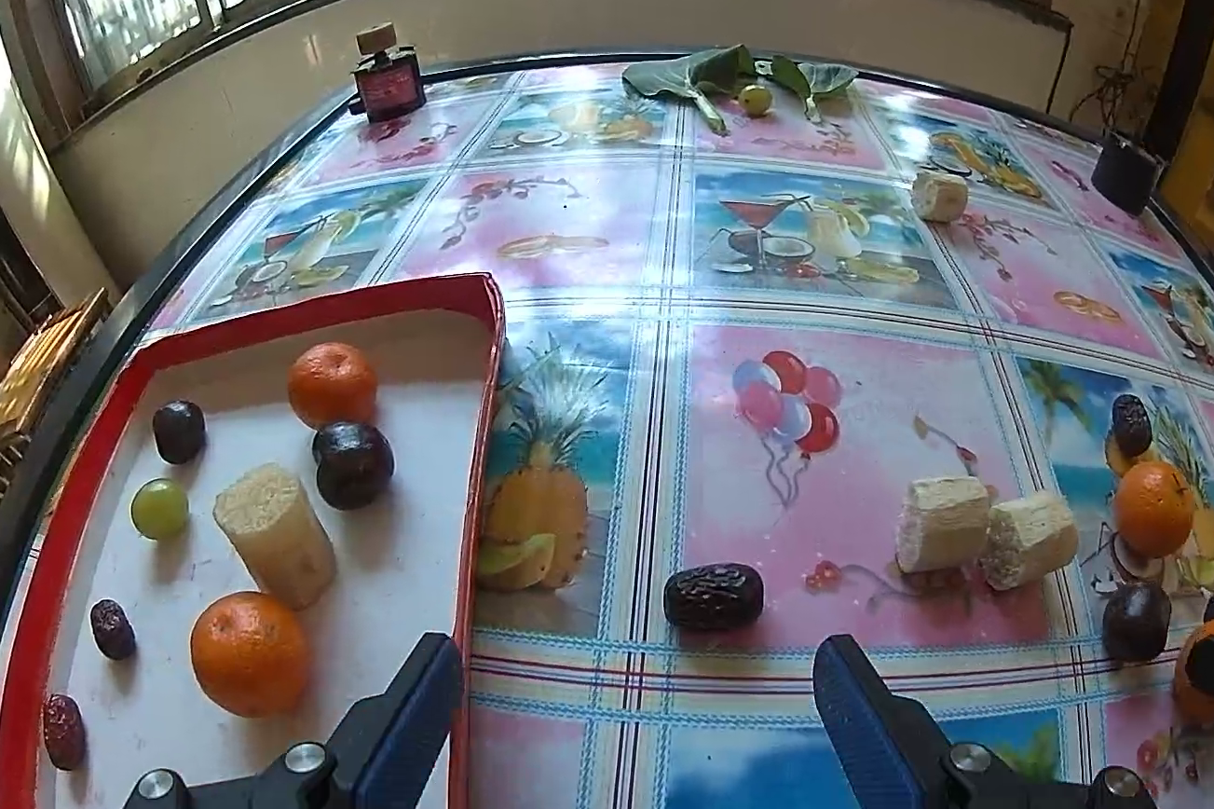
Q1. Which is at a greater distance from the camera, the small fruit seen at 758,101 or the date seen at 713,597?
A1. the small fruit

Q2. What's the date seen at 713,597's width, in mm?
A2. about 17 millimeters

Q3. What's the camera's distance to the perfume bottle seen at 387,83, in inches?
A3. about 14.1 inches

